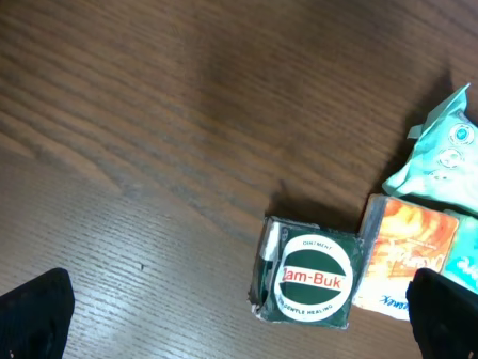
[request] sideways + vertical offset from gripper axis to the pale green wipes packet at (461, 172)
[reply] Move the gripper 13.9 centimetres right and 2.4 centimetres down.
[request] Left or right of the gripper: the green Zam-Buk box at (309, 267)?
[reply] Right, as far as I can tell.
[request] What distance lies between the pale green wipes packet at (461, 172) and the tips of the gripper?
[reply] That's about 18.4 centimetres.
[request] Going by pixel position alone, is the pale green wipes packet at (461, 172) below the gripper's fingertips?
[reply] No.
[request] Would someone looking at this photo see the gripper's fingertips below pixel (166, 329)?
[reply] No.
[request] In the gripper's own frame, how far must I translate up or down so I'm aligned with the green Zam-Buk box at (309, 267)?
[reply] The up/down offset of the green Zam-Buk box at (309, 267) from the tool axis, in the end effector's frame, is 7.8 centimetres down.
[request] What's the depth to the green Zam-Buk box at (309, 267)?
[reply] Its depth is about 21.4 centimetres.
